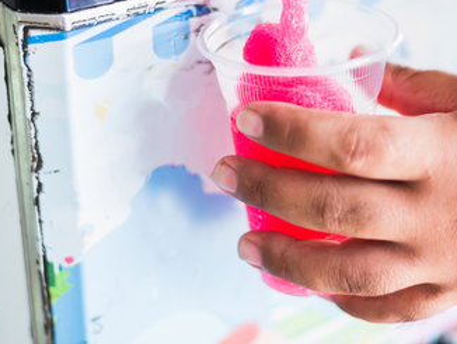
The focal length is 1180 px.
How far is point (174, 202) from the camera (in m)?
0.60
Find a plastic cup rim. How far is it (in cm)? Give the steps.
Location: (297, 70)
Opposite edges: (199, 49), (401, 41)
Span in the image = √((401 − 199)² + (49 − 41)²) = 202 px
Actual span ≈ 9.0 cm
Depth = focal length × actual span ÷ span in the image = 1180 × 9.0 ÷ 202 = 52.6 cm
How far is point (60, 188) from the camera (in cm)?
56.1
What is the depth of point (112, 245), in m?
0.58
